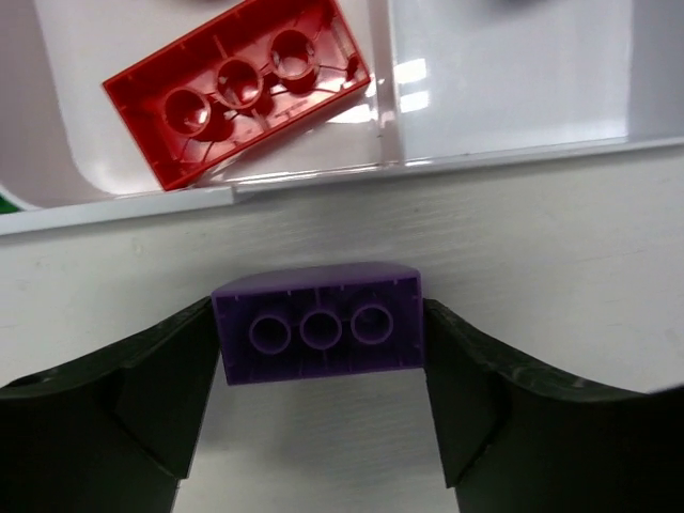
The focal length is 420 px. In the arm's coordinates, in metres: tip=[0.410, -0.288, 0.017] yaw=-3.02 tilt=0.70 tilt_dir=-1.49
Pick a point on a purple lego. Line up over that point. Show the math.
Purple lego: pixel (317, 323)
Where the gripper would land: (318, 307)
Gap right in the image: about -0.001 m
Gap up in the image: about 0.002 m
Image right, in the arm's axes = (cos(yaw), sin(yaw)) = (cos(-3.02), sin(-3.02)) = (-0.993, -0.121)
Image up, in the arm's axes = (-sin(yaw), cos(yaw)) = (0.121, -0.993)
Move = gap right * image right + gap up * image up = -0.001 * (-0.993, -0.121) + 0.002 * (0.121, -0.993) = (0.001, -0.002) m
Goal = tip + move = (0.410, -0.288) + (0.001, -0.002) = (0.411, -0.290) m
Distance to move = sqrt(0.001^2 + (-0.002)^2) = 0.002 m
Lined up to begin with (within 0.02 m)? 0.002 < 0.02, so yes
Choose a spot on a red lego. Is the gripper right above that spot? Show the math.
Red lego: pixel (241, 86)
Where the gripper would land: (318, 307)
Gap right in the image: about -0.022 m
Gap up in the image: about 0.070 m
Image right, in the arm's axes = (cos(yaw), sin(yaw)) = (cos(-3.02), sin(-3.02)) = (-0.993, -0.121)
Image up, in the arm's axes = (-sin(yaw), cos(yaw)) = (0.121, -0.993)
Move = gap right * image right + gap up * image up = -0.022 * (-0.993, -0.121) + 0.070 * (0.121, -0.993) = (0.030, -0.067) m
Goal = tip + move = (0.410, -0.288) + (0.030, -0.067) = (0.440, -0.355) m
Distance to move = sqrt(0.030^2 + (-0.067)^2) = 0.073 m
Lined up (within 0.02 m)? 0.073 >= 0.02, so no
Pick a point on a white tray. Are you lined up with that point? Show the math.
White tray: pixel (321, 148)
Where the gripper would land: (318, 307)
Gap right in the image: about 0.001 m
Gap up in the image: about 0.055 m
Image right, in the arm's axes = (cos(yaw), sin(yaw)) = (cos(-3.02), sin(-3.02)) = (-0.993, -0.121)
Image up, in the arm's axes = (-sin(yaw), cos(yaw)) = (0.121, -0.993)
Move = gap right * image right + gap up * image up = 0.001 * (-0.993, -0.121) + 0.055 * (0.121, -0.993) = (0.006, -0.055) m
Goal = tip + move = (0.410, -0.288) + (0.006, -0.055) = (0.416, -0.343) m
Distance to move = sqrt(0.006^2 + (-0.055)^2) = 0.055 m
Lined up (within 0.02 m)? 0.055 >= 0.02, so no
